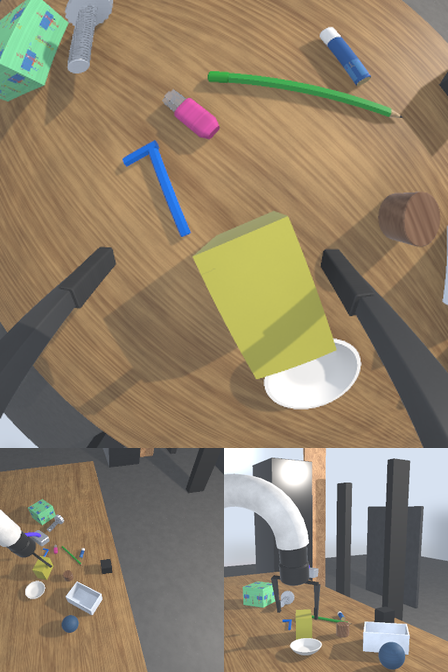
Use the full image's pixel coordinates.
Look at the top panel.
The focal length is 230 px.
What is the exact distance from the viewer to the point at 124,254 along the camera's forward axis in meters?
0.17

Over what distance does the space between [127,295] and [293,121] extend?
0.18m

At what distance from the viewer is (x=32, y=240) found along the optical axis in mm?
180

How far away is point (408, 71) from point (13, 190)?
0.40 meters

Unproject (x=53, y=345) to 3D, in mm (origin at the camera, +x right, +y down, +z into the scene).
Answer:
(-198, 137, 191)

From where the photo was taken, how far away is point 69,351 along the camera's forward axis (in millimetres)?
187

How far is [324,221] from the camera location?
0.15 meters

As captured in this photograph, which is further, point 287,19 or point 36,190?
point 36,190

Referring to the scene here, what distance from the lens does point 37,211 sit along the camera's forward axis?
17.6 centimetres

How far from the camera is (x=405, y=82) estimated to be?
125mm

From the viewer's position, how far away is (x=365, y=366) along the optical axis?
0.15m

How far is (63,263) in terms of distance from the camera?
176mm

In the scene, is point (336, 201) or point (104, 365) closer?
point (336, 201)

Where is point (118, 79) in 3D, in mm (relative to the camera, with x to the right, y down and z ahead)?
(-90, -119, 155)

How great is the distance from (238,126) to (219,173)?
0.03 metres

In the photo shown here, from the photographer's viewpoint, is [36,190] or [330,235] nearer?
[330,235]

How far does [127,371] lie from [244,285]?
6.91 inches
